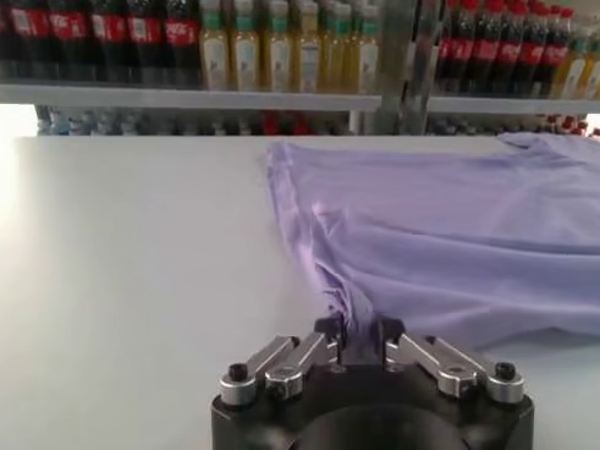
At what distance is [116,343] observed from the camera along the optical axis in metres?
0.22

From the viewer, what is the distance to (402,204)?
1.183 ft

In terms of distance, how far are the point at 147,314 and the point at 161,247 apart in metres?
0.07

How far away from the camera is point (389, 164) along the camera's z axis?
43.5 cm

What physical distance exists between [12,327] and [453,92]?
3.581 feet

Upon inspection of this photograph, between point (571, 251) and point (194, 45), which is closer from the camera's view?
point (571, 251)

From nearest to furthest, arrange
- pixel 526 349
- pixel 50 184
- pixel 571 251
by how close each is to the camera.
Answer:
pixel 526 349 → pixel 571 251 → pixel 50 184

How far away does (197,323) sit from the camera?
0.23 metres

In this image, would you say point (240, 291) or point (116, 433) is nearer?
point (116, 433)

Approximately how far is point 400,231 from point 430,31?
0.72m

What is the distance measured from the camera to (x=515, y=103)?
3.525 feet

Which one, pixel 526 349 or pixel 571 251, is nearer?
pixel 526 349

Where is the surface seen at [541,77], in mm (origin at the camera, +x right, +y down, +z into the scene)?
(683, -416, 1083)

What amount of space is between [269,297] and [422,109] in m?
0.82

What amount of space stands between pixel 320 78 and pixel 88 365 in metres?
0.91

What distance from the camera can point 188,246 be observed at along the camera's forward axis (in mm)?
295

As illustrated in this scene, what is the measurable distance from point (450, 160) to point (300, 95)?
0.59m

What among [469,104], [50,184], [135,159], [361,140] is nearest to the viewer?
[50,184]

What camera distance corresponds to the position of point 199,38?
35.90 inches

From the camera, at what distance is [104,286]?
255 mm

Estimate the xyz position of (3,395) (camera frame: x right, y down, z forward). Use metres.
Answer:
(-0.133, 0.077, 0.190)

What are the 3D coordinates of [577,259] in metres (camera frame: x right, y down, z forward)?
(0.199, 0.025, 0.272)

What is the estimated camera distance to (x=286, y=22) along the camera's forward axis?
0.93 meters
